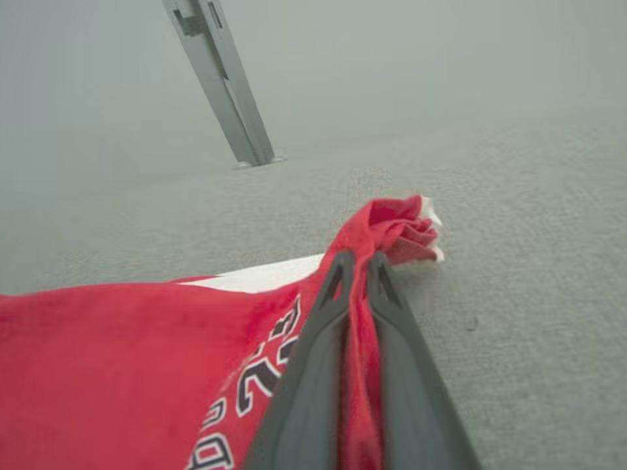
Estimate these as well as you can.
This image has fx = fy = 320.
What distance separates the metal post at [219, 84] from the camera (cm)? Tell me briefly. Roughly 57.3 centimetres.
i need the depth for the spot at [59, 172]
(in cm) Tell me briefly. Maybe 69.5 centimetres.
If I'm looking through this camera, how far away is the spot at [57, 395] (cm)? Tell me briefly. About 16.2 centimetres from the camera.
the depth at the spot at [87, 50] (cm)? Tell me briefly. 54.5 centimetres or so.
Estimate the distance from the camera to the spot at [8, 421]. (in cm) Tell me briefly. I'd say 15.8 centimetres.
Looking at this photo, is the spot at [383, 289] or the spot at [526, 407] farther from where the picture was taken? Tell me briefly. The farther one is the spot at [526, 407].
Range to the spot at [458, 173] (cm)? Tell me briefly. Roughly 24.6 centimetres.
